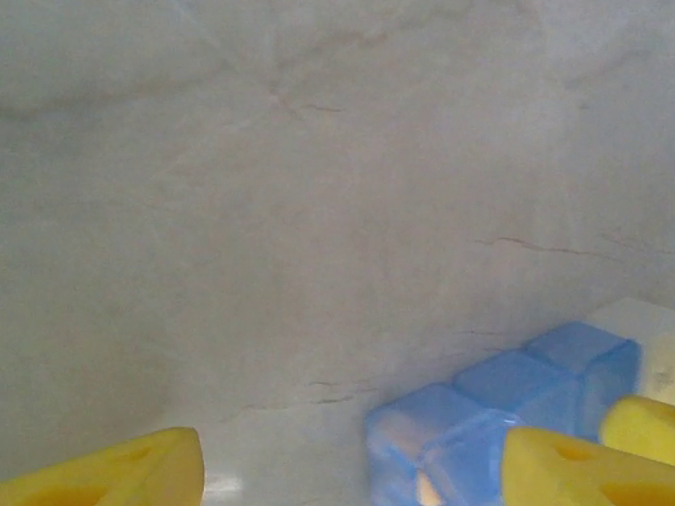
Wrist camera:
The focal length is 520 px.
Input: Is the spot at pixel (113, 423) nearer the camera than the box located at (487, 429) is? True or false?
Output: True.
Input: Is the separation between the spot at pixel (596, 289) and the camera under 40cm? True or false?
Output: True.
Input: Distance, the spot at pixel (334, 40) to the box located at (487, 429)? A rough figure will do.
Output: 9cm.
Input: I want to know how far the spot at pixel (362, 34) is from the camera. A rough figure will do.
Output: 10cm.
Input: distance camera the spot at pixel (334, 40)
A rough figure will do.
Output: 10cm.
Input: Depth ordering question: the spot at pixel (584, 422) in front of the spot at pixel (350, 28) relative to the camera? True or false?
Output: False.
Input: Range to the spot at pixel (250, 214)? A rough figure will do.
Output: 10cm.
